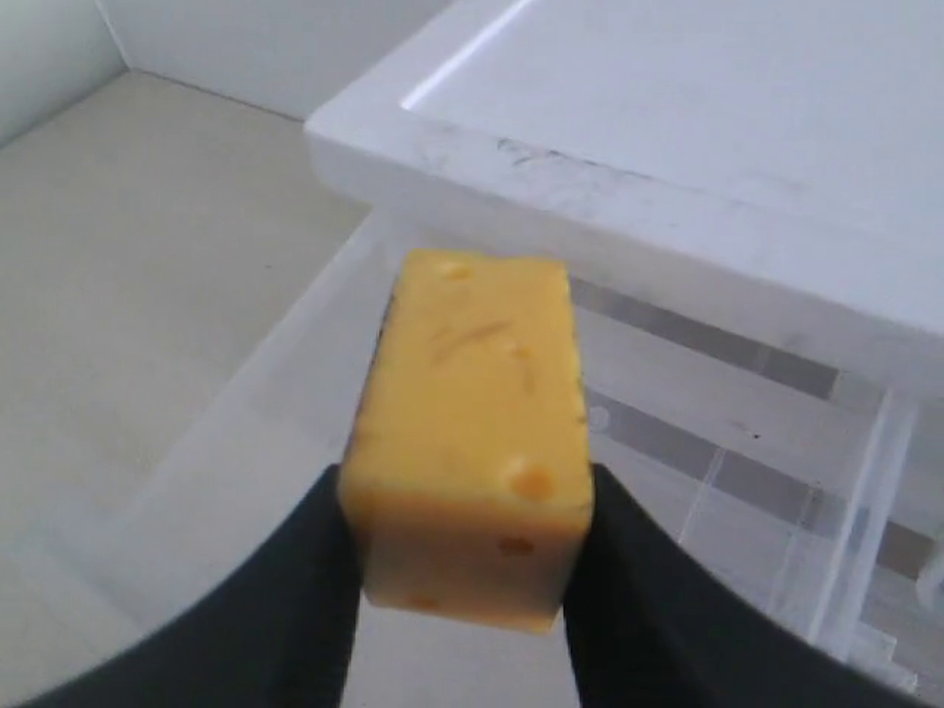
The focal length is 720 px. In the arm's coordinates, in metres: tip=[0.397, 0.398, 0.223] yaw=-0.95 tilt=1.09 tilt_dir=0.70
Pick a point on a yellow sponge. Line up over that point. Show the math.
Yellow sponge: at (469, 428)
Going straight down, the gripper lands at: (466, 516)
Offset right in the picture ~ 0.004 m
Offset up in the picture ~ -0.001 m
Picture right, in the arm's axes = (cos(yaw), sin(yaw)) = (cos(-0.95), sin(-0.95)) = (0.582, -0.813)
Picture up, in the arm's axes = (-sin(yaw), cos(yaw)) = (0.813, 0.582)
Move = offset right * picture right + offset up * picture up = 0.004 * (0.582, -0.813) + (-0.001) * (0.813, 0.582) = (0.002, -0.004) m
Target = tip + move = (0.397, 0.398) + (0.002, -0.004) = (0.399, 0.394) m
Length of the move = sqrt(0.002**2 + (-0.004)**2) = 0.004 m
Lined up to begin with (within 0.02 m)? 0.004 < 0.02, so yes
